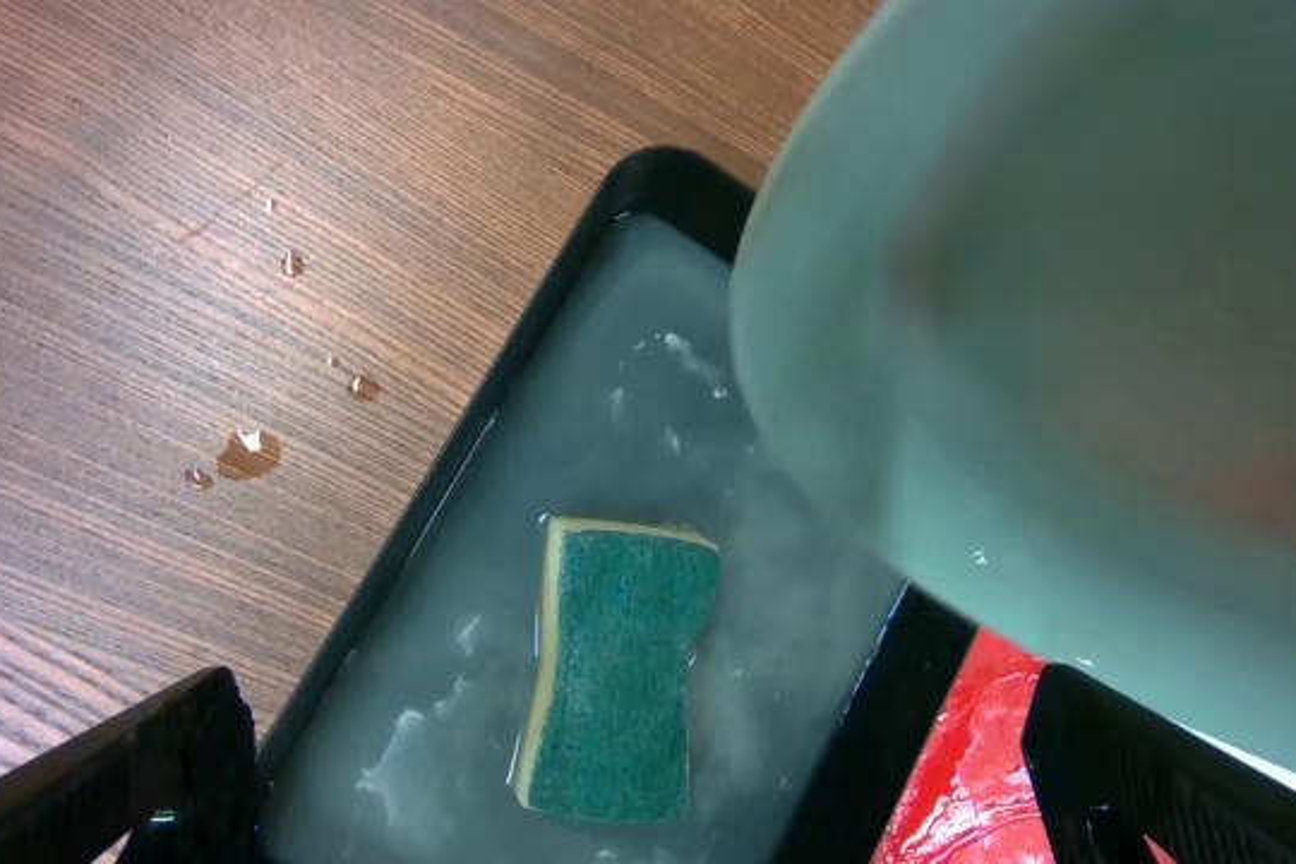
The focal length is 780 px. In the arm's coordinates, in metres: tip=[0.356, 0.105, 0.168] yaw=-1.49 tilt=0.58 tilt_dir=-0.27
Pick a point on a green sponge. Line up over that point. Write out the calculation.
Green sponge: at (630, 577)
Going straight down, the gripper lands at: (519, 570)
Offset right in the image ~ 0.033 m
Offset up in the image ~ 0.000 m
Image right, in the arm's axes = (cos(yaw), sin(yaw)) = (cos(-1.49), sin(-1.49)) = (0.081, -0.997)
Image up, in the arm's axes = (-sin(yaw), cos(yaw)) = (0.997, 0.081)
Move = offset right * image right + offset up * image up = 0.033 * (0.081, -0.997) + 0.000 * (0.997, 0.081) = (0.003, -0.033) m
Goal = tip + move = (0.356, 0.105) + (0.003, -0.033) = (0.359, 0.072) m
Length of the move = sqrt(0.003**2 + (-0.033)**2) = 0.033 m
Lined up already (within 0.02 m)? 0.033 >= 0.02, so no
